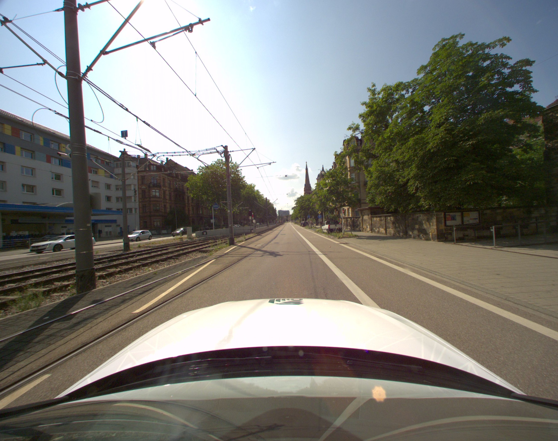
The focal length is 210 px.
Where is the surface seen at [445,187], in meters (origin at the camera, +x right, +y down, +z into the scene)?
(8.42, -1.62, 10.83)

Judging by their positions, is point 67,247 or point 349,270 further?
point 67,247

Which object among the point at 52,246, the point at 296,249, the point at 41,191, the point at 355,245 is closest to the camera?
the point at 296,249

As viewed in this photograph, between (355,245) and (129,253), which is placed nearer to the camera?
(355,245)

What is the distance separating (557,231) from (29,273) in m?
25.8

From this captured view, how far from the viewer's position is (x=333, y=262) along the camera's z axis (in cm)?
759

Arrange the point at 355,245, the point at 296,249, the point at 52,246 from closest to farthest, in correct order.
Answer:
the point at 296,249, the point at 355,245, the point at 52,246

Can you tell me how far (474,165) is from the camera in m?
9.57

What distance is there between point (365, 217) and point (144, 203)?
51.7 meters

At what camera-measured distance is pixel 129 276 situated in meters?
7.07

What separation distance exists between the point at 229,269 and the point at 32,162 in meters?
48.8

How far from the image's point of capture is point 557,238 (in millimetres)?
8988

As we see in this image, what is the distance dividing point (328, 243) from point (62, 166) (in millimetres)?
51493

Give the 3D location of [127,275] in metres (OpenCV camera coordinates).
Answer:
(-5.40, 1.92, 7.28)

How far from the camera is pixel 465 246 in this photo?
949 centimetres

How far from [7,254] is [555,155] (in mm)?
41425

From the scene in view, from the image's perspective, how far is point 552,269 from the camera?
210 inches

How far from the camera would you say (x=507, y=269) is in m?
5.56

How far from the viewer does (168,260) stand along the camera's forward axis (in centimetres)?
1061

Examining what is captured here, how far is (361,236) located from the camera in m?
17.7

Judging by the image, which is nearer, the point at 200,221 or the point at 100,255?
the point at 100,255

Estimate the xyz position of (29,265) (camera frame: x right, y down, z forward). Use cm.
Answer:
(-1278, 230, 1052)

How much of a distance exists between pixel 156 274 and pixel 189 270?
0.95 m
